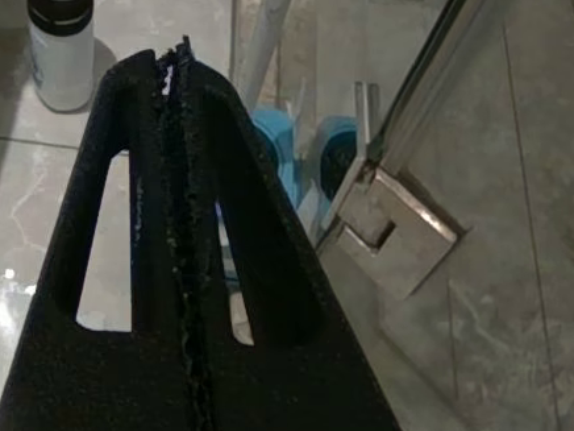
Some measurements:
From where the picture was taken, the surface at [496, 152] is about 43.5 centimeters away.
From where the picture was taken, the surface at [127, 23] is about 93.8 centimeters away.
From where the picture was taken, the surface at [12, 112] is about 84.8 centimeters away.
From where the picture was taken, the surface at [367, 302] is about 60.5 centimeters away.
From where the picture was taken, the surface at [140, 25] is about 93.9 centimeters away.
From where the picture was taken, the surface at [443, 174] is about 46.3 centimeters away.
